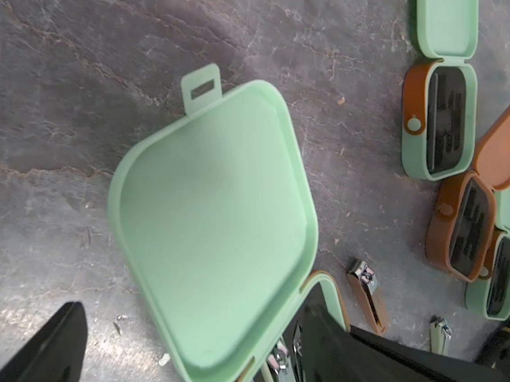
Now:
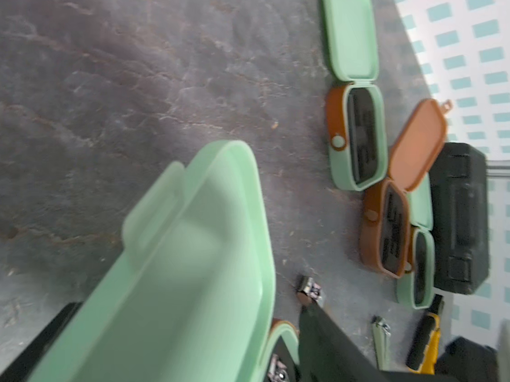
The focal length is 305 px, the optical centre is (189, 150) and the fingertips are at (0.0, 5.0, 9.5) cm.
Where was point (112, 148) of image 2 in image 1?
[176, 109]
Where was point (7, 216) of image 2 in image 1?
[86, 158]
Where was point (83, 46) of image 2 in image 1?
[156, 11]
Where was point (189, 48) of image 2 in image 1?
[256, 16]
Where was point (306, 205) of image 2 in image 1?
[368, 188]
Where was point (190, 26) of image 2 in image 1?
out of view
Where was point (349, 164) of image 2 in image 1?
[424, 151]
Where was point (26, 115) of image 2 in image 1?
[105, 73]
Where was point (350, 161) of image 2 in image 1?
[426, 148]
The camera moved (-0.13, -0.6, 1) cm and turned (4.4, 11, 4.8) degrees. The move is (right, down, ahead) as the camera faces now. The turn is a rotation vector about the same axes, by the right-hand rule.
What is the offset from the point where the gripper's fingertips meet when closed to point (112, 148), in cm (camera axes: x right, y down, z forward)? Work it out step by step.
Match in image 1: (176, 109)
Lens distortion: small, but non-square pixels can throw off triangulation
Estimated depth ≈ 16.7 cm
Right of the camera = (x − centre x) × depth ÷ focal length = (112 − 189) × 16.7 ÷ 305 = -4.2 cm
Down from the camera = (y − centre y) × depth ÷ focal length = (148 − 150) × 16.7 ÷ 305 = -0.1 cm
Offset = (right, down, depth) − fingertips = (-4.2, -0.1, 16.7) − (0.0, 5.0, 9.5) = (-4.2, -5.1, 7.2) cm
Would closing now pinch that exact spot? no
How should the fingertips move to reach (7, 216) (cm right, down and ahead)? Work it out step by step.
Match in image 1: (86, 158)
Lens distortion: small, but non-square pixels can throw off triangulation
Estimated depth ≈ 13.4 cm
Right of the camera ≈ -8.0 cm
Down from the camera ≈ 2.7 cm
Offset = (right, down, depth) − fingertips = (-8.0, 2.7, 13.4) − (0.0, 5.0, 9.5) = (-8.0, -2.3, 3.9) cm
Would closing now pinch that exact spot? no
